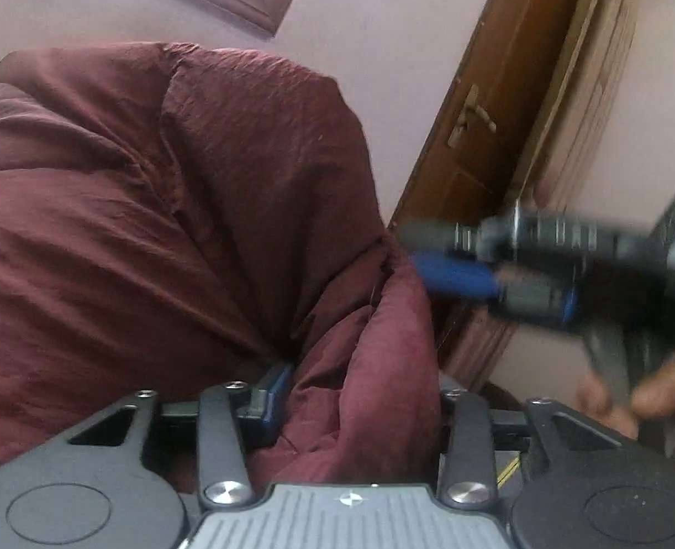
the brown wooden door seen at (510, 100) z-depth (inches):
46.5
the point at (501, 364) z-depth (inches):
65.0
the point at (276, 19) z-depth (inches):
23.7
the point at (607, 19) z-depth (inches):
43.5
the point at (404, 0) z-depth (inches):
29.5
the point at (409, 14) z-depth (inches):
30.5
